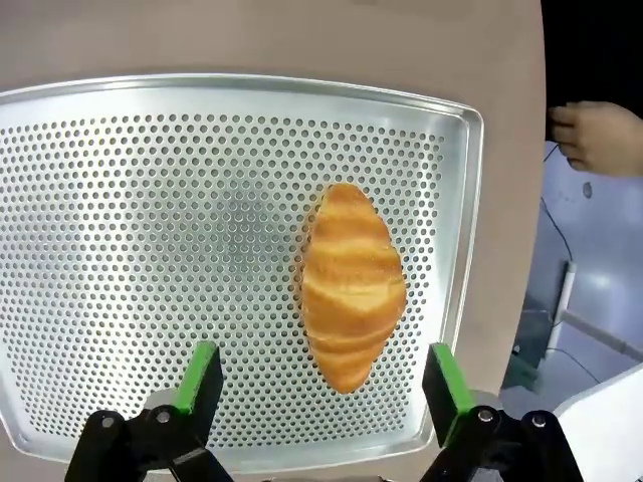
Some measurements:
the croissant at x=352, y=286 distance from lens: 21cm.
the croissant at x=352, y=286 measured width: 7cm.
